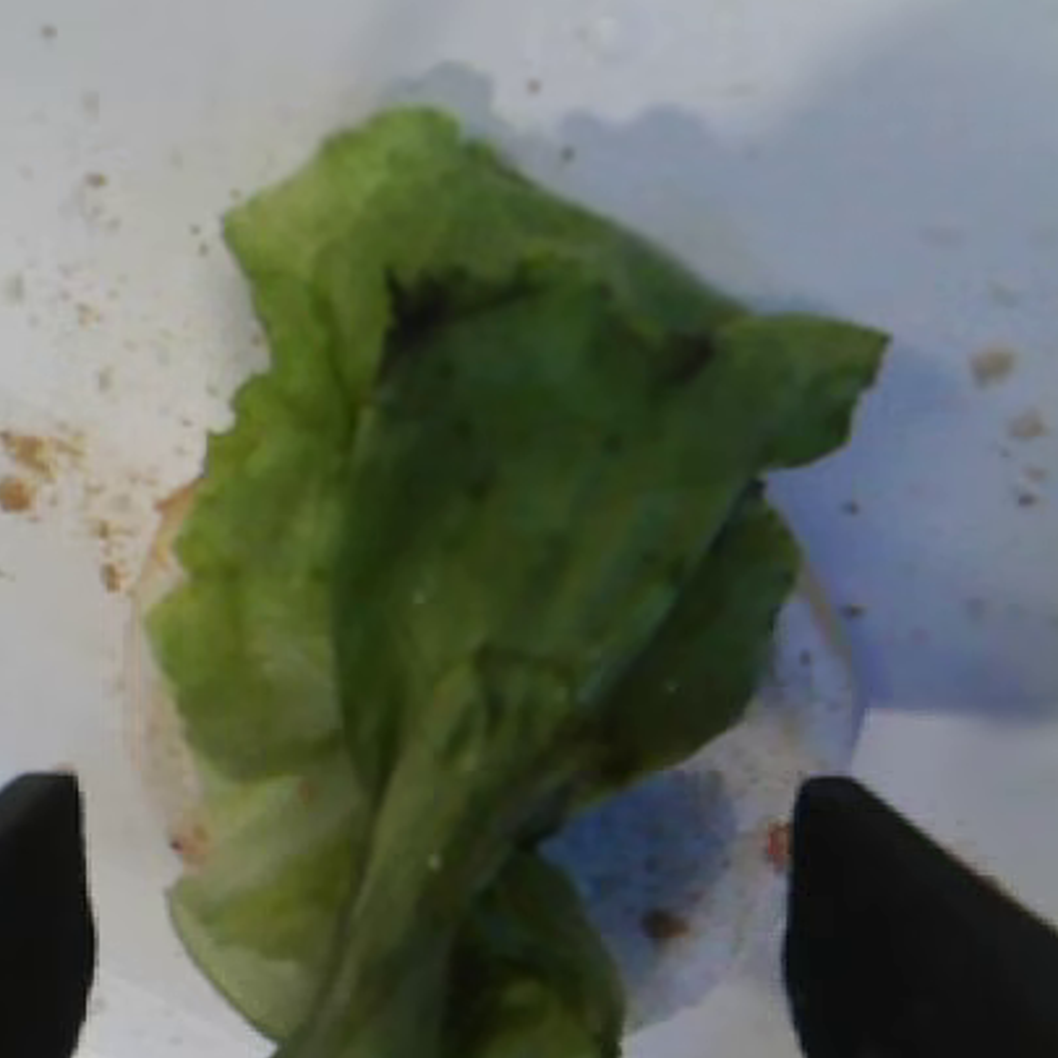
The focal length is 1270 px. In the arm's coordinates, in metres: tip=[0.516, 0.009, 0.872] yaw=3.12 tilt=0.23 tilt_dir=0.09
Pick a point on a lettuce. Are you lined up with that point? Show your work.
Lettuce: at (487, 693)
Spot straight below the gripper: (438, 875)
Error right in the picture ~ 0.005 m
Error up in the picture ~ 0.022 m
Picture right, in the arm's axes = (cos(yaw), sin(yaw)) = (cos(3.12), sin(3.12)) = (-1.000, 0.022)
Picture up, in the arm's axes = (-sin(yaw), cos(yaw)) = (-0.022, -1.000)
Move = error right * picture right + error up * picture up = 0.005 * (-1.000, 0.022) + 0.022 * (-0.022, -1.000) = (-0.005, -0.022) m
New position = tip + move = (0.516, 0.009) + (-0.005, -0.022) = (0.511, -0.013) m
Distance to move = sqrt((-0.005)**2 + (-0.022)**2) = 0.023 m
Lined up (within 0.02 m)? 0.023 >= 0.02, so no
